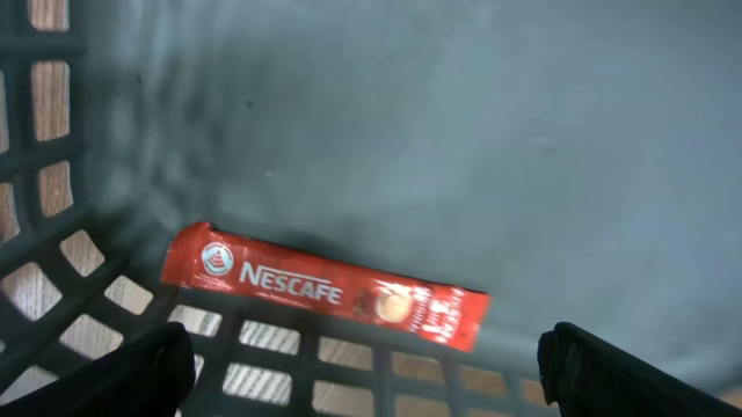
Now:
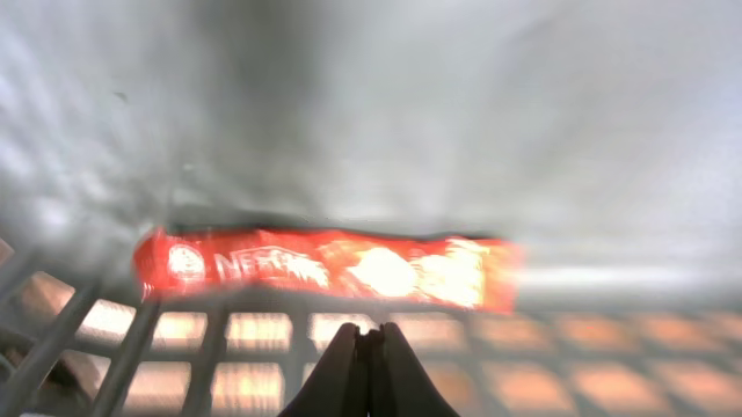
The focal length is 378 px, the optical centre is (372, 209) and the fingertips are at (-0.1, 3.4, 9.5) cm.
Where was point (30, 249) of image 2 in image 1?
[86, 208]
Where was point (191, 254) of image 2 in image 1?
[225, 255]
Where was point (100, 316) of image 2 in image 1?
[122, 293]
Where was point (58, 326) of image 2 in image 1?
[83, 289]
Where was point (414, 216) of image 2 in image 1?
[421, 264]
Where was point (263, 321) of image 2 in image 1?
[276, 334]
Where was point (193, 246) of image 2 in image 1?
[229, 248]
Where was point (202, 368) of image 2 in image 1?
[213, 365]
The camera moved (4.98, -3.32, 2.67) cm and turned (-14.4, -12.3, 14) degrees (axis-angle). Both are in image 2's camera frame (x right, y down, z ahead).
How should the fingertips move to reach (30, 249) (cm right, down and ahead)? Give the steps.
In image 1: (86, 208)
Lens distortion: small
With the camera's turn undone = (86, 208) rotated by (14.4, 12.3, -14) degrees = (191, 171)
Parallax in x = 191 - 30 = 161 px
Pixels from centre = 191 - 372 = -181 px
Depth = (focal length · move right - pixels from centre · move ahead) / parallax = (378 · 4.98 - (-181) · 2.67) / 161 = (1882.44 - (-483.27)) / 161 = 2365.71 / 161 = 14.7 cm
Right of the camera ≈ -13.5 cm
Down from the camera ≈ 1.6 cm
From the fingertips = (right, down, depth) - fingertips = (-13.5, 1.6, 14.7) - (-0.1, 3.4, 9.5) = (-13.4, -1.8, 5.2) cm
If I closed now, would that point be between the fingertips? no
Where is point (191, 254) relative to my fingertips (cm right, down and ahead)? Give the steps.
In image 1: (225, 255)
Lens distortion: small
With the camera's turn undone = (225, 255) rotated by (14.4, 12.3, -14) degrees = (316, 183)
Parallax in x = 316 - 191 = 125 px
Pixels from centre = 316 - 372 = -56 px
Depth = (focal length · move right - pixels from centre · move ahead) / parallax = (378 · 4.98 - (-56) · 2.67) / 125 = (1882.44 - (-149.52)) / 125 = 2031.96 / 125 = 16.3 cm
Right of the camera = (x - centre x) · depth / focal length = (191 - 372) · 16.3 / 378 = -7.8 cm
Down from the camera = (y - centre y) · depth / focal length = (254 - 209) · 16.3 / 378 = 1.9 cm
From the fingertips = (right, down, depth) - fingertips = (-7.8, 1.9, 16.3) - (-0.1, 3.4, 9.5) = (-7.7, -1.5, 6.8) cm
If I closed now, would that point be between the fingertips? no
